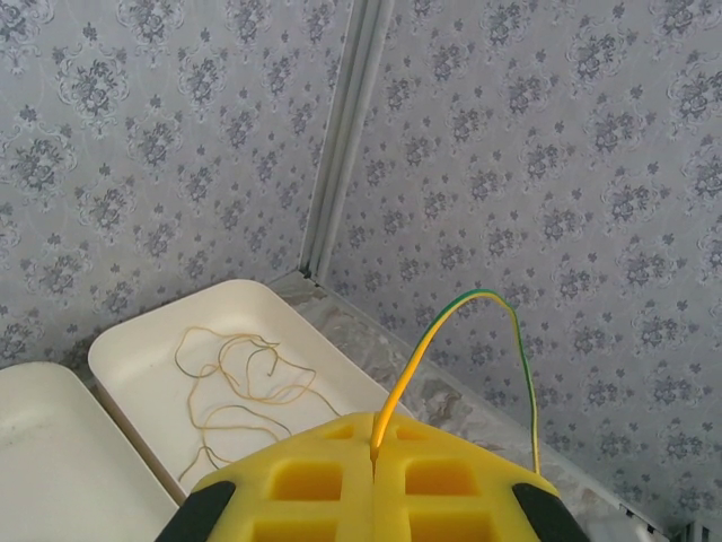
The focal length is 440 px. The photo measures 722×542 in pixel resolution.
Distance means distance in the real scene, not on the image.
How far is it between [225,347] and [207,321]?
0.05 metres

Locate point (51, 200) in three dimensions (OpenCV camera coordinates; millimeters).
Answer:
(-305, -69, 423)

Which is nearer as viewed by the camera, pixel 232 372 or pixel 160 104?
pixel 160 104

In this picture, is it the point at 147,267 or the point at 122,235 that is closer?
the point at 122,235

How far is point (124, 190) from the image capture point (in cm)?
48.0

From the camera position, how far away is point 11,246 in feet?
1.36

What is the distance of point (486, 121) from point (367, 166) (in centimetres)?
21.6

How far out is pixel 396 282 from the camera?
79.3cm

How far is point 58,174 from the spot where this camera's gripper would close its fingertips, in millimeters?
454

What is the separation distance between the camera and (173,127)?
1.596 feet

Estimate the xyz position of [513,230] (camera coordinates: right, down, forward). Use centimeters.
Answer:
(21.0, -5.8, 63.0)

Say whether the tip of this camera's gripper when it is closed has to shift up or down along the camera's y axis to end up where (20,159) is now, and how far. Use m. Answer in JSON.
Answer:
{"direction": "up", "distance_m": 0.133}

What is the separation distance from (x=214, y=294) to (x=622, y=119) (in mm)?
570

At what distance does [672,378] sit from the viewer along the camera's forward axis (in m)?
0.57

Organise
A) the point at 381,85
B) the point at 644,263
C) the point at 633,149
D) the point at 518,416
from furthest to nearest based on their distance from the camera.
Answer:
the point at 518,416
the point at 381,85
the point at 644,263
the point at 633,149

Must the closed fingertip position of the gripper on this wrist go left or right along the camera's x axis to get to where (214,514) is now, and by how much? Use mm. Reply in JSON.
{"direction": "left", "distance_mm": 21}

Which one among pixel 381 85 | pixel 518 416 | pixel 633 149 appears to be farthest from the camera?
pixel 518 416

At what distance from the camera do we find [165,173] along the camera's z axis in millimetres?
511

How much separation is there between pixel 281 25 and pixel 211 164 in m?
0.19

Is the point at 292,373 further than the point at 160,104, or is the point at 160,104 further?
the point at 292,373

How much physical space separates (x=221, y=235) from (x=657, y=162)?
1.859ft

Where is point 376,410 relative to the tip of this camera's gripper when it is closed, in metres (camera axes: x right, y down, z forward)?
(0.011, 0.148, 0.490)

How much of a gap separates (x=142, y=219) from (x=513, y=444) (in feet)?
1.94

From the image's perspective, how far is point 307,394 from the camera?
0.62 metres

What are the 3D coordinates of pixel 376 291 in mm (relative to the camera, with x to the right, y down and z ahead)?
(18, 38, 829)

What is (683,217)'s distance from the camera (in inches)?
19.84

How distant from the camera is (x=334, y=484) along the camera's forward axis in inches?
2.79
